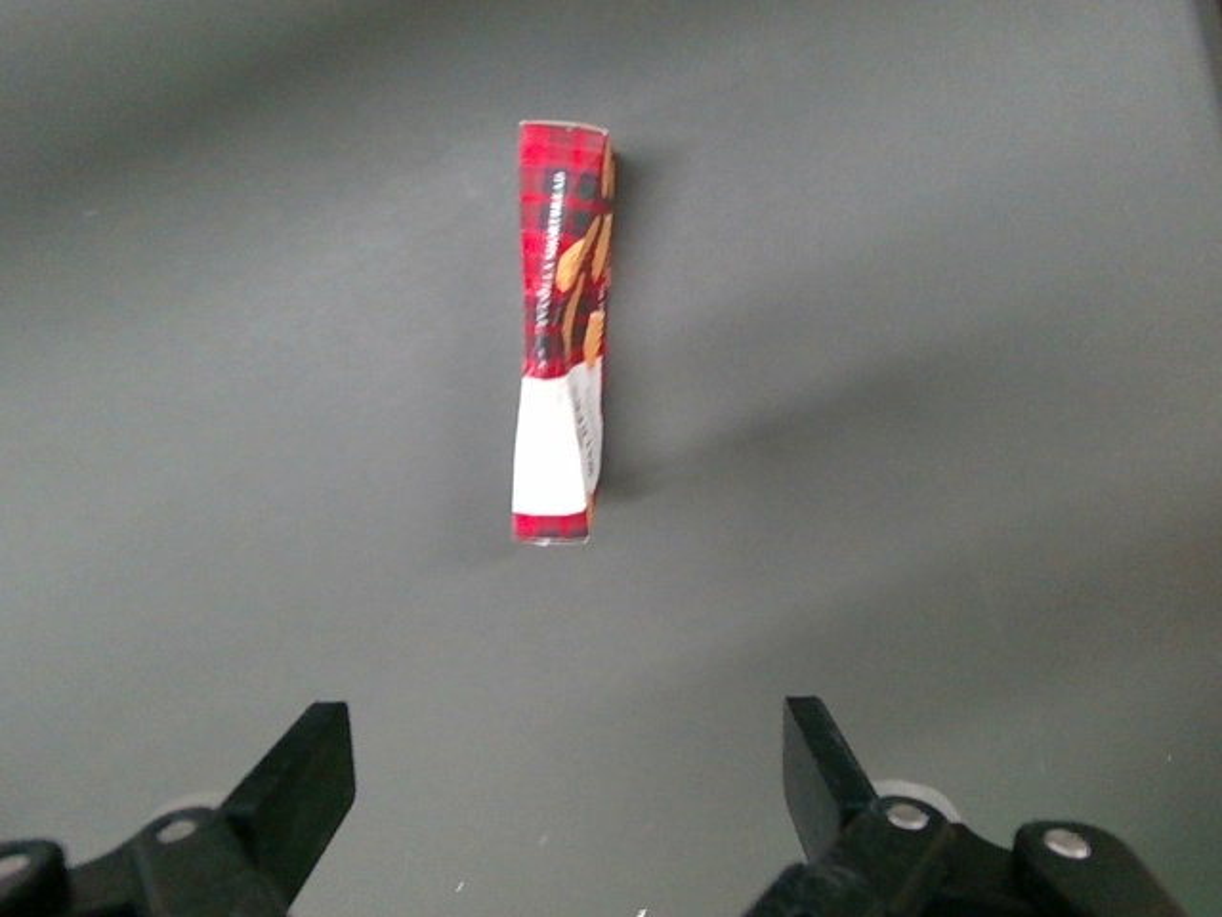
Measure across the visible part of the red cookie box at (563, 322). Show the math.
Actual size ≈ 20.7 cm
Edges: (558, 544), (568, 123)
Apparent size = √((568 - 558)² + (544 - 123)²) = 421 px
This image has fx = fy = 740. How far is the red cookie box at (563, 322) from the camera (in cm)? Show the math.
Distance from the camera = focal length · actual size / apparent size = 740 · 20.7 / 421 = 36.4 cm
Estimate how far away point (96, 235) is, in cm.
44.8
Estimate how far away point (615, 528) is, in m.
0.504
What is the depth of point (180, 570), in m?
0.509
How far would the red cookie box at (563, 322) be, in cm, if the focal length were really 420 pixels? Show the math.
Distance from the camera = focal length · actual size / apparent size = 420 · 20.7 / 421 = 20.7 cm
